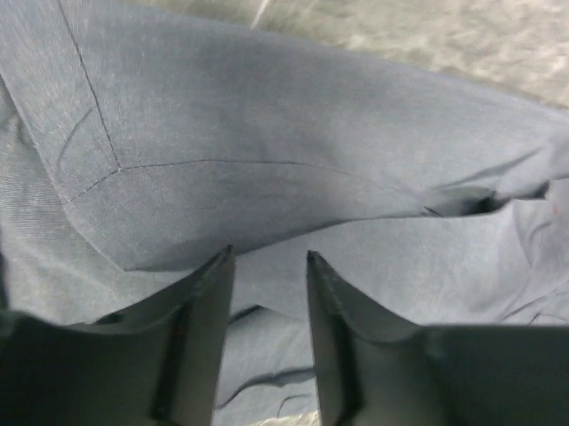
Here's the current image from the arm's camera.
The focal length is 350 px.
Distance of point <83, 94> from the lens? A rough figure will do. -> 13 centimeters or so.
How far into the scene is point <105, 137>, counting from the camera? A rough figure will do. -> 14 centimeters or so.
I'd like to know which is nearer the camera: point <196, 133> or point <479, 218>. -> Point <196, 133>, it seems.
Pick the nearer of point <225, 89> and point <400, 174>. -> It looks like point <225, 89> is nearer.
If I'm looking through this camera, how far away is point <83, 118>? A rough figure will do. -> It's 13 centimeters away.
What is the distance between point <400, 174> and point <105, 137>, measured point to point? A rough figure will do. -> I'd say 15 centimeters.
